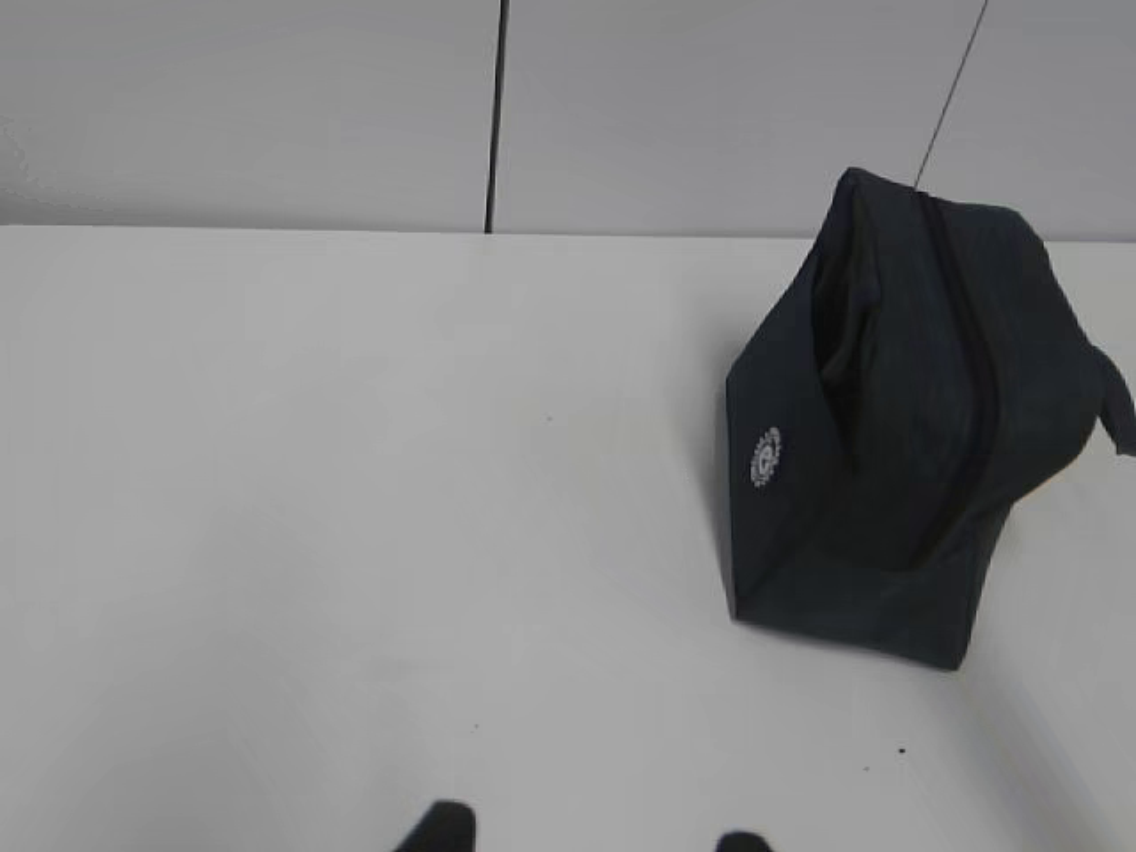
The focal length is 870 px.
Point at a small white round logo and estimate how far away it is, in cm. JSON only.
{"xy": [767, 455], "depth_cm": 52.1}
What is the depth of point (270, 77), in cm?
69.7
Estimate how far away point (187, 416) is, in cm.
59.7
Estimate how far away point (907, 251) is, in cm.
46.1
